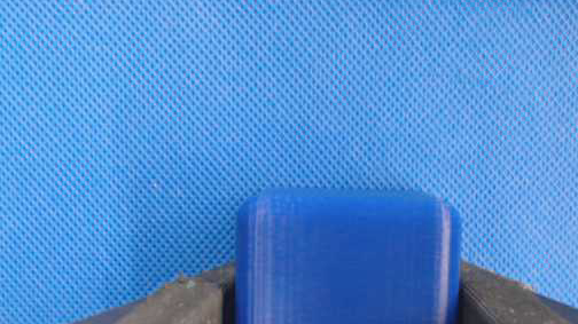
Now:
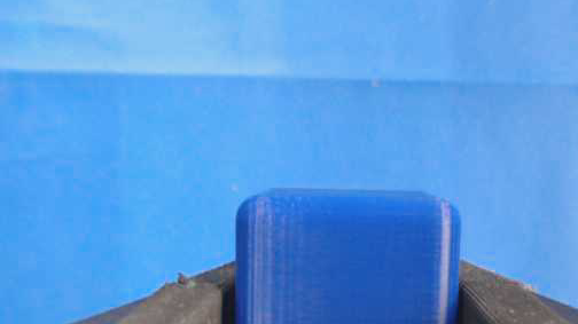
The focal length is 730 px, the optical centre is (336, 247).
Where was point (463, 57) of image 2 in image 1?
out of view
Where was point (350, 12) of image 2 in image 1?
out of view
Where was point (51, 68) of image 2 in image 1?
out of view
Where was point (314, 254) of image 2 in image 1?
moved
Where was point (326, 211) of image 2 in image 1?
moved
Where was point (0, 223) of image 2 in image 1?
out of view
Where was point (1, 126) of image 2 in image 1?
out of view
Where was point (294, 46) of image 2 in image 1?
out of view
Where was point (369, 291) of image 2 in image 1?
moved
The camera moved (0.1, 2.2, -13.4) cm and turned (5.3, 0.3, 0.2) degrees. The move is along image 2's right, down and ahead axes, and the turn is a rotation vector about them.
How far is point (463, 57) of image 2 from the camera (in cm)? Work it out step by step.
Match in image 1: out of view, so can't triangulate
Depth by eye ≈ 29.9 cm
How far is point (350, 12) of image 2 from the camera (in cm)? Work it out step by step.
Match in image 1: out of view, so can't triangulate
Depth by eye ≈ 29.7 cm
